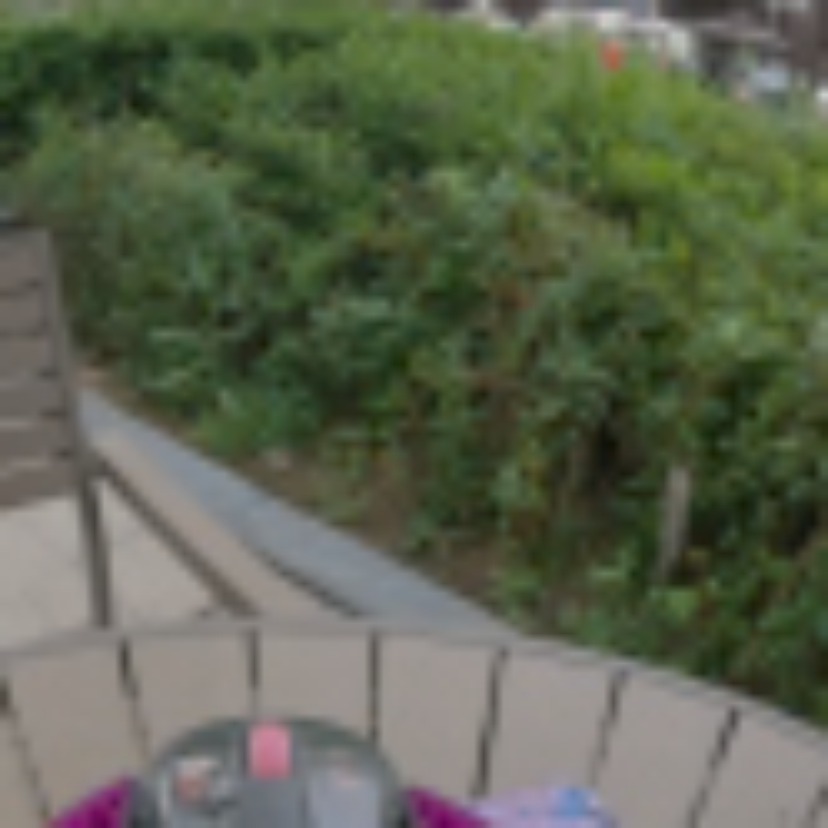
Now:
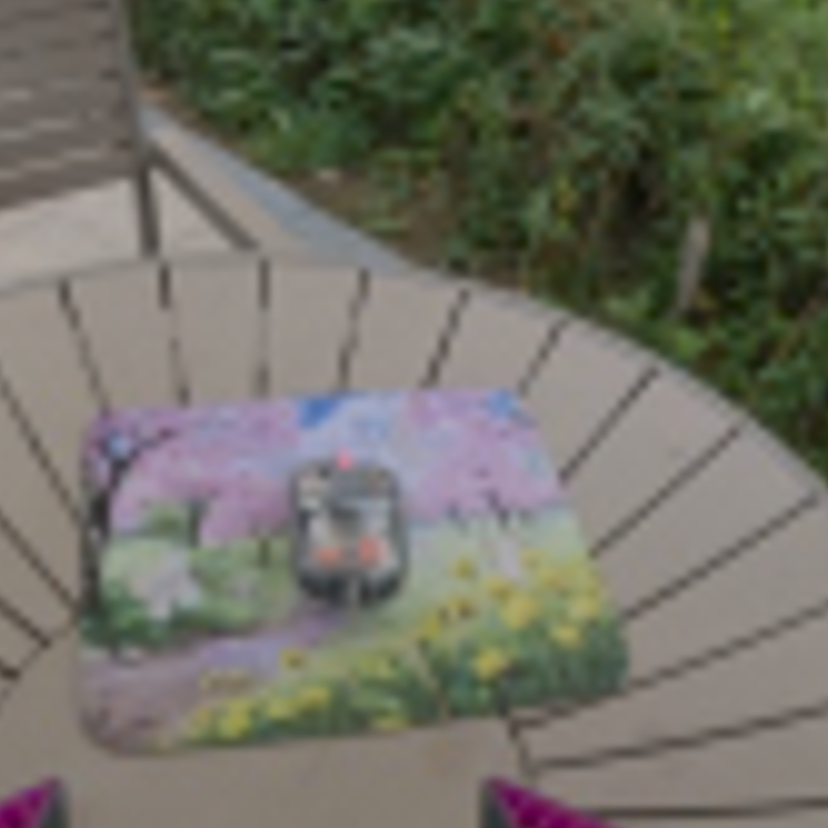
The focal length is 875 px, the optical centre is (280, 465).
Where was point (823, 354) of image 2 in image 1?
[824, 586]
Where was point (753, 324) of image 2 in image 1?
[744, 568]
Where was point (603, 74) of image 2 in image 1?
[565, 325]
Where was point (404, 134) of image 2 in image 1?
[355, 408]
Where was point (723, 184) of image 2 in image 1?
[702, 425]
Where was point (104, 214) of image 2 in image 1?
[46, 509]
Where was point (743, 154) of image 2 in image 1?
[720, 390]
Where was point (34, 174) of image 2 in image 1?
out of view
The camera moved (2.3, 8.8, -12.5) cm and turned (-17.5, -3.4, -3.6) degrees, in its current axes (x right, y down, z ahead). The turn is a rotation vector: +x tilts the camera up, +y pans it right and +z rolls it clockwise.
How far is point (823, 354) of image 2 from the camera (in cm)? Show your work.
In image 1: (824, 586)
Lens distortion: too large to triangulate
Estimated depth ≈ 137.6 cm
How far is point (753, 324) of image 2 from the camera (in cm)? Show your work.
In image 1: (744, 568)
Lens distortion: too large to triangulate
Estimated depth ≈ 149.9 cm
